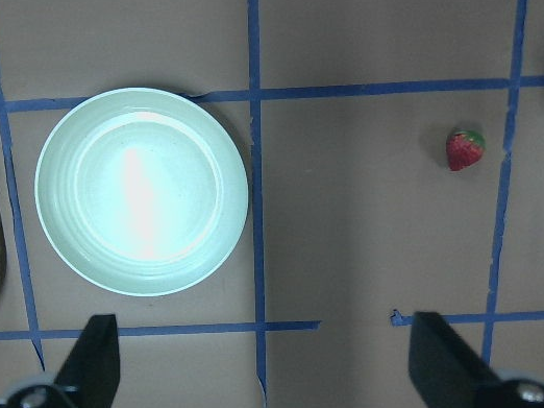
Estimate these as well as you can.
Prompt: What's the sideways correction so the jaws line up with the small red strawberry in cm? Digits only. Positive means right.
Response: +19.5

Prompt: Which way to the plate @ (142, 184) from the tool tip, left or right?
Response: left

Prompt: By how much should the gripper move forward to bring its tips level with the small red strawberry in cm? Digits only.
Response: 29.4

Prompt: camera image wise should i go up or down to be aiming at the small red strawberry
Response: up

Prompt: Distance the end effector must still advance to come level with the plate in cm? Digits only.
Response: 31.1

